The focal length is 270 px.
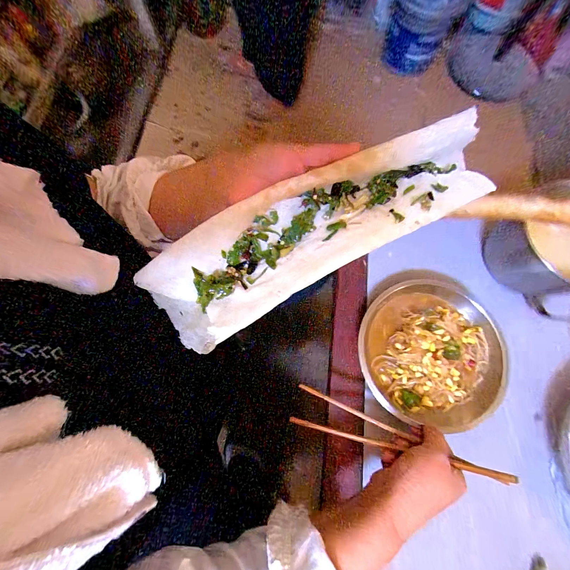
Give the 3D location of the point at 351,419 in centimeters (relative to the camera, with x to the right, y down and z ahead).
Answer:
(9.5, 19.2, 38.6)

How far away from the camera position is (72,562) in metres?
0.154

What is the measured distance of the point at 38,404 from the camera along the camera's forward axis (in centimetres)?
17.2

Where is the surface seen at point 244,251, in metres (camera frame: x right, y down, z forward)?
(-0.039, -0.032, 0.261)

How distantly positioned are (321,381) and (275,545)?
18.9cm

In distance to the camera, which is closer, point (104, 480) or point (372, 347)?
point (104, 480)

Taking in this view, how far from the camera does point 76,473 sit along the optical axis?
0.164m

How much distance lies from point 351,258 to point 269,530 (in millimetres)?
265

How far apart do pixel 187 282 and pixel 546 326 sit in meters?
0.510

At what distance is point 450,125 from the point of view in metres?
0.241

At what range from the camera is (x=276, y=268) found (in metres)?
0.254

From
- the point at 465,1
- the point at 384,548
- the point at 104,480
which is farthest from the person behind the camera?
the point at 384,548

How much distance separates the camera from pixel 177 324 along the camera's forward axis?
0.275 m

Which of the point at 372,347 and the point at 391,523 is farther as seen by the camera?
the point at 372,347

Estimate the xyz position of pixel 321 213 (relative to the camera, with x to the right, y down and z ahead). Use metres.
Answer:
(0.037, -0.072, 0.270)

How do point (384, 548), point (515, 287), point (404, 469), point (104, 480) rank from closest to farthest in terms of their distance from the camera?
point (104, 480) → point (384, 548) → point (404, 469) → point (515, 287)

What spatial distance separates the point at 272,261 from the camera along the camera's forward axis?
0.259 metres

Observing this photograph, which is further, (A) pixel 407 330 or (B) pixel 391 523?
(A) pixel 407 330

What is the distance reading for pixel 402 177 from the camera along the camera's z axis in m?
0.267

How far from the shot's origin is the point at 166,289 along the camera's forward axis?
257mm

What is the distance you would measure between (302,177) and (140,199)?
185 mm

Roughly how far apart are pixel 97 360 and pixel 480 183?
0.471 meters

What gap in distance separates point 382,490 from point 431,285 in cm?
25.8
